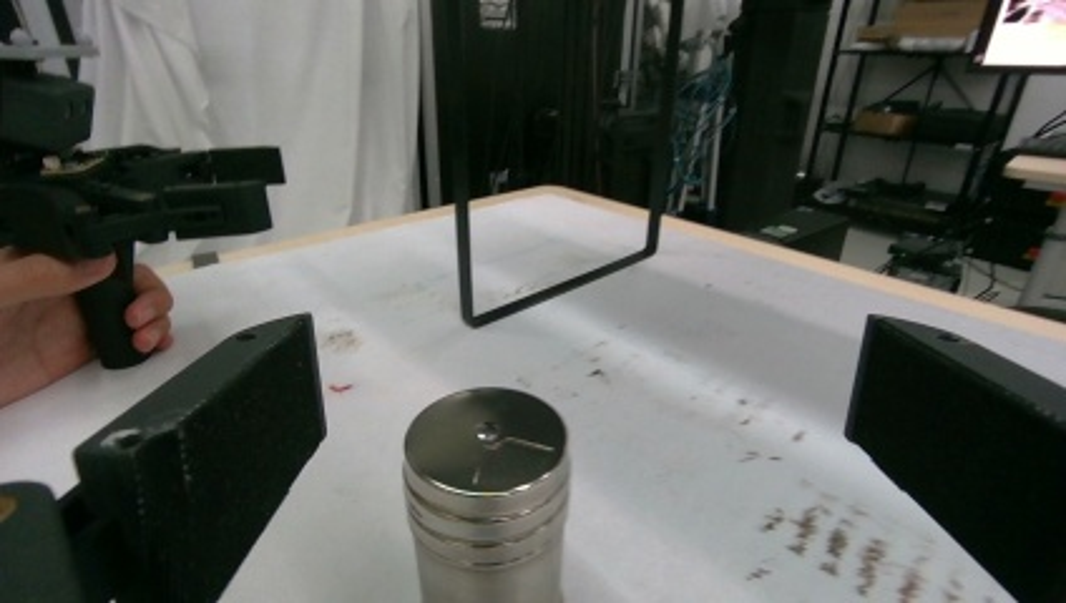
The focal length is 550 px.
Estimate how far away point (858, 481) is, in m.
0.229
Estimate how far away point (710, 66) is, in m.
2.270
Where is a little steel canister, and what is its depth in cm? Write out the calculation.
Location: (486, 458)
Opposite edges: (406, 494), (566, 494)
Apparent size = 566 - 406 = 160 px
Physical size ≈ 3.7 cm
Distance from the camera = focal length * physical size / apparent size = 550 * 3.7 / 160 = 12.7 cm
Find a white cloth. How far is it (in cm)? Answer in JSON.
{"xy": [287, 74], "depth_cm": 154.5}
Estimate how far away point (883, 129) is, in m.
2.587
